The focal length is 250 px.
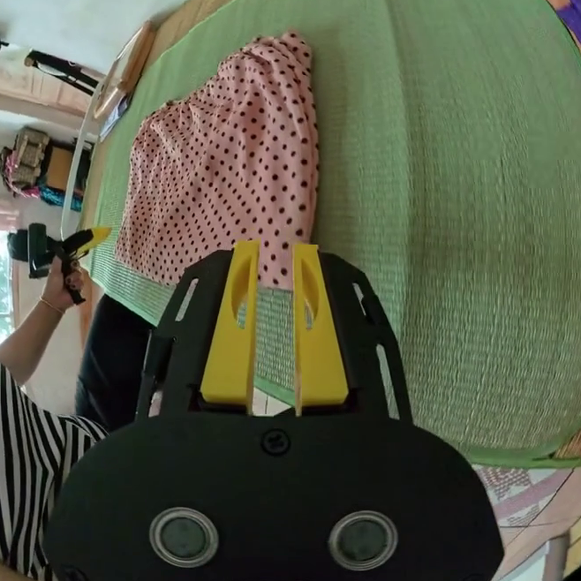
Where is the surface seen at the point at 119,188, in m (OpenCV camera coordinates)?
(-0.509, -0.287, 0.585)

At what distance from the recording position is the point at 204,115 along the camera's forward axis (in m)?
0.319

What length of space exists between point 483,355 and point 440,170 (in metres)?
0.154

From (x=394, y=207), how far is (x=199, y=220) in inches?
10.13

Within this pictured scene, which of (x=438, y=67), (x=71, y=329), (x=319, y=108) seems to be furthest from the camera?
(x=71, y=329)

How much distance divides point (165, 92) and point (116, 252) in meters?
0.436

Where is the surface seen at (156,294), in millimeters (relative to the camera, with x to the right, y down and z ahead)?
(-244, 13, 417)

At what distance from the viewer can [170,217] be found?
374 millimetres

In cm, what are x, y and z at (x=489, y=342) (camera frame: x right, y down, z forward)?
(15.4, 4.5, 15.7)

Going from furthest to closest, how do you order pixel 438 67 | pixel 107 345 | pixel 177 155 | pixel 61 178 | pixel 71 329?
pixel 71 329 → pixel 61 178 → pixel 107 345 → pixel 177 155 → pixel 438 67

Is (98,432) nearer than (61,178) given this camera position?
Yes

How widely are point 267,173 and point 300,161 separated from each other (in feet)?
0.139

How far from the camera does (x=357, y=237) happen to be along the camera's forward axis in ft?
0.732

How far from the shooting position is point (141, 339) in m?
0.481

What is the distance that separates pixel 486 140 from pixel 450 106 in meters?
0.048

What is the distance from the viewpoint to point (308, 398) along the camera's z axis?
0.216ft

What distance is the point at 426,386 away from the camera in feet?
0.608

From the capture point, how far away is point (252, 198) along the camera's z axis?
0.870ft

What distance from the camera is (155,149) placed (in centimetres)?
42.9

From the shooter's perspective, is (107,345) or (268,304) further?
(107,345)

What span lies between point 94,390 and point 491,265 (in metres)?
0.712

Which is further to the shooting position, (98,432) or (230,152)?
(98,432)

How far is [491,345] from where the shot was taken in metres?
0.156
